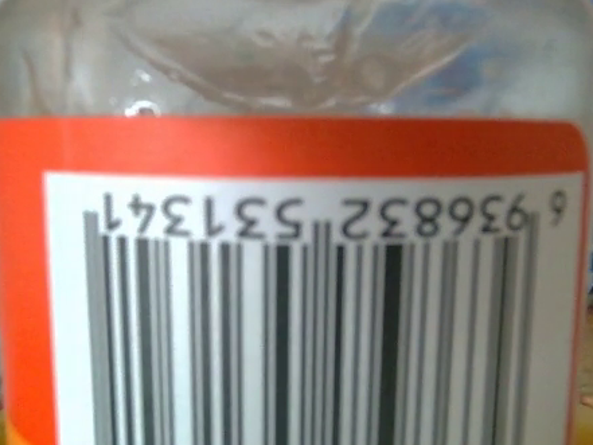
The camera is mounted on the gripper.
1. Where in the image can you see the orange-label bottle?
(289, 287)
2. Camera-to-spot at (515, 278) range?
Roughly 0.053 m.
